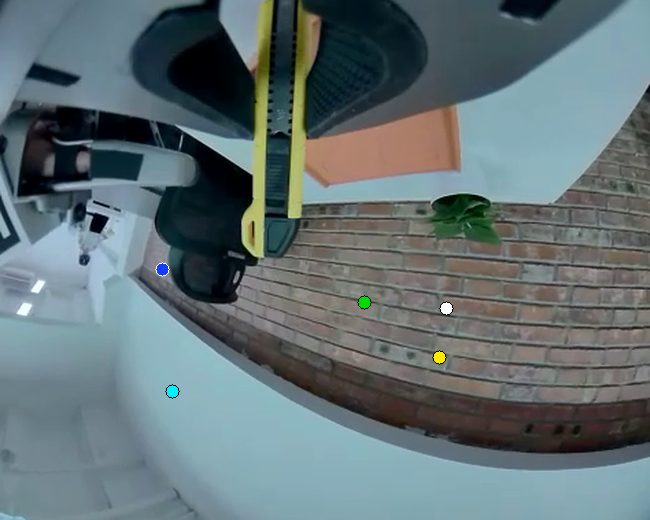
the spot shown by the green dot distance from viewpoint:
74.1 cm
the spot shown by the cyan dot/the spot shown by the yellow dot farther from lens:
the spot shown by the cyan dot
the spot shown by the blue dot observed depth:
149.2 cm
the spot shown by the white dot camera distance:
62.8 cm
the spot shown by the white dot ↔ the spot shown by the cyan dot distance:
150.3 cm
